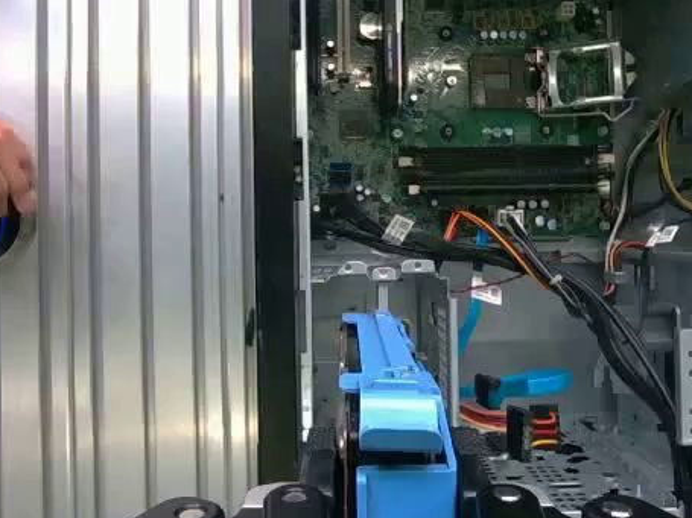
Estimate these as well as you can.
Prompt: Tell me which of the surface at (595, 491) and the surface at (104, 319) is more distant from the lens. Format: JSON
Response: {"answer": "surface at (104, 319)"}

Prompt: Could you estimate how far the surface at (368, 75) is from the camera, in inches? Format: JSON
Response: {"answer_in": 17.6}

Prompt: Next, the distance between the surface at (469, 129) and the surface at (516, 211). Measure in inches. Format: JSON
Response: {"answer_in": 2.9}

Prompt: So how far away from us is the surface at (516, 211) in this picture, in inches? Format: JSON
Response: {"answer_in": 17.0}

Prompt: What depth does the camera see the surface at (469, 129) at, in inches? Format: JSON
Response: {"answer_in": 17.8}

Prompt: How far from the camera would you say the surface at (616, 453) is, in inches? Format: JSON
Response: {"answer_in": 16.3}

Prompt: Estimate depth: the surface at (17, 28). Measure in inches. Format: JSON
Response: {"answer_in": 18.2}

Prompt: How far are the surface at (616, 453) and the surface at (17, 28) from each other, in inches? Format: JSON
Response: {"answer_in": 21.4}

